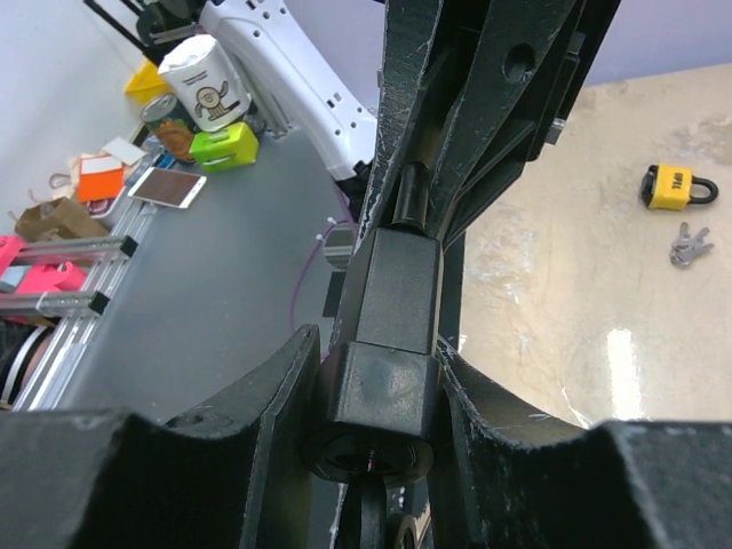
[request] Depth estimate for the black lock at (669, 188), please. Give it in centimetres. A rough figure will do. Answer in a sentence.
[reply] From the lens, the black lock at (669, 188) is about 48 centimetres away.
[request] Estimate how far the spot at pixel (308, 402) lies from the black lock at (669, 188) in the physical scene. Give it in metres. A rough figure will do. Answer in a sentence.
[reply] The real-world distance between the black lock at (669, 188) and the spot at pixel (308, 402) is approximately 0.51 metres.
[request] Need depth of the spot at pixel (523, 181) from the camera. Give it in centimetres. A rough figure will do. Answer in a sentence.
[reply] The camera sees the spot at pixel (523, 181) at a depth of 58 centimetres.
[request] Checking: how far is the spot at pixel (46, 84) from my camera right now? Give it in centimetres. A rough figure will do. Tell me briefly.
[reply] The depth of the spot at pixel (46, 84) is 88 centimetres.
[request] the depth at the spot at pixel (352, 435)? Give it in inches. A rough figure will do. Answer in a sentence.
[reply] The camera sees the spot at pixel (352, 435) at a depth of 3 inches.
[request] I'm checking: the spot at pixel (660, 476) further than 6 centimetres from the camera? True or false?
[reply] False.
